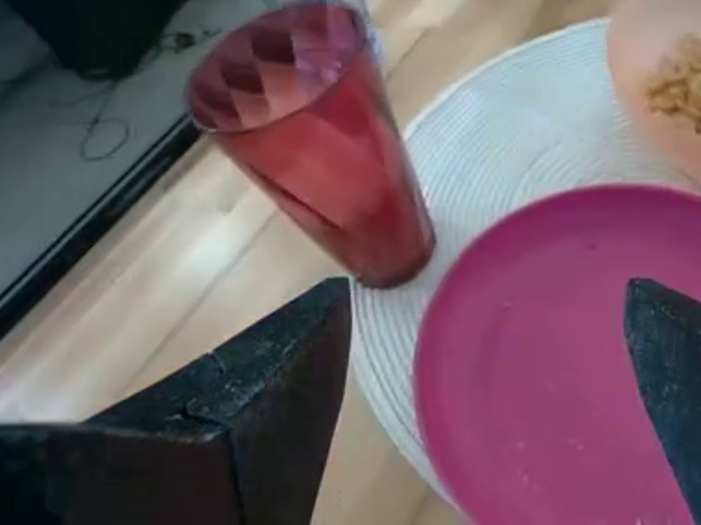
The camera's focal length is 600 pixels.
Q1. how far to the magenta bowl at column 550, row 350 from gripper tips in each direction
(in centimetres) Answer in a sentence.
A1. Go 4.9 cm to the right, 12.3 cm down and 16.6 cm forward.

